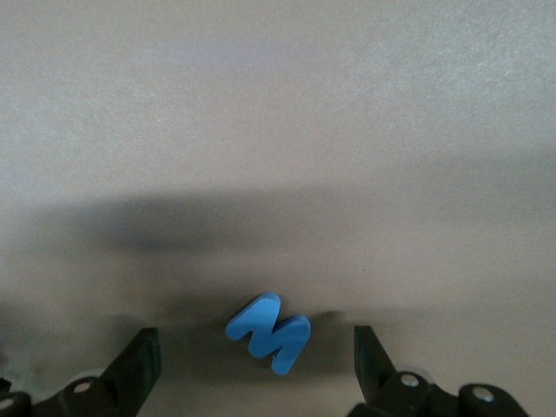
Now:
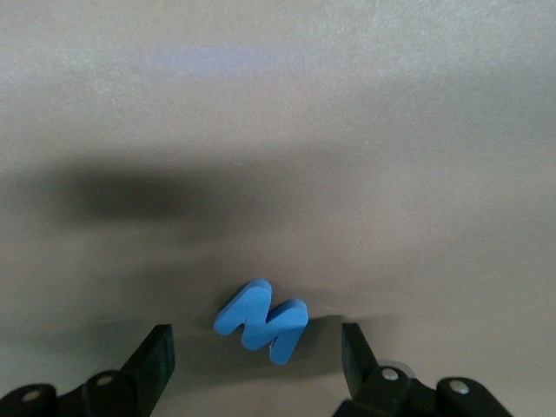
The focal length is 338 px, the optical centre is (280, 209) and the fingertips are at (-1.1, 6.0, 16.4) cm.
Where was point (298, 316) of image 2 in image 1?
[301, 330]
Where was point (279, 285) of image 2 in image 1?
[287, 300]
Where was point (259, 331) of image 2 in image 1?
[264, 340]
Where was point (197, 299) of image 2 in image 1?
[213, 305]
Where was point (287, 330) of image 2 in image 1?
[290, 341]
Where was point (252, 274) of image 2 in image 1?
[263, 288]
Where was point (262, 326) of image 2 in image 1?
[268, 335]
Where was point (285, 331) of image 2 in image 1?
[288, 342]
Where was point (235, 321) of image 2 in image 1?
[244, 328]
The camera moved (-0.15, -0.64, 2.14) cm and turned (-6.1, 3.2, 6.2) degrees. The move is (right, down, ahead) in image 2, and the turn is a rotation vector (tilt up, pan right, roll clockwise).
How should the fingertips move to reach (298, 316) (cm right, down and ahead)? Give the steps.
In image 1: (301, 330)
Lens distortion: small
Without the rotation = (301, 330) rotated by (6.1, -3.2, -6.2) degrees = (292, 289)
Shift in y = 289 − 316 = -27 px
Pixels from centre = 289 − 209 = 80 px
Depth = (focal length × move down − pixels from centre × move ahead) / shift = (338 × (-0.64) − 80 × 2.14) / (-27) = (-216.32 − 171.2) / (-27) = -387.52 / (-27) = 14.4 cm
Right of the camera = (x − centre x) × depth / focal length = (298 − 280) × 14.4 / 338 = 0.8 cm
Down from the camera = (y − centre y) × depth / focal length = (316 − 209) × 14.4 / 338 = 4.6 cm
Offset = (right, down, depth) − fingertips = (0.8, 4.6, 14.4) − (-1.1, 6.0, 16.4) = (1.9, -1.4, -2.0) cm
Is that point where the fingertips would close? maybe
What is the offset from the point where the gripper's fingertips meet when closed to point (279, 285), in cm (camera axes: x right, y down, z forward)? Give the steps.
In image 1: (287, 300)
Lens distortion: small
Without the rotation = (287, 300) rotated by (6.1, -3.2, -6.2) degrees = (276, 262)
Shift in y = 262 − 285 = -23 px
Pixels from centre = 262 − 209 = 53 px
Depth = (focal length × move down − pixels from centre × move ahead) / shift = (338 × (-0.64) − 53 × 2.14) / (-23) = (-216.32 − 113.42) / (-23) = -329.74 / (-23) = 14.3 cm
Right of the camera = (x − centre x) × depth / focal length = (279 − 280) × 14.3 / 338 = 0.0 cm
Down from the camera = (y − centre y) × depth / focal length = (285 − 209) × 14.3 / 338 = 3.2 cm
Offset = (right, down, depth) − fingertips = (0.0, 3.2, 14.3) − (-1.1, 6.0, 16.4) = (1.1, -2.8, -2.1) cm
Is that point where the fingertips would close? no
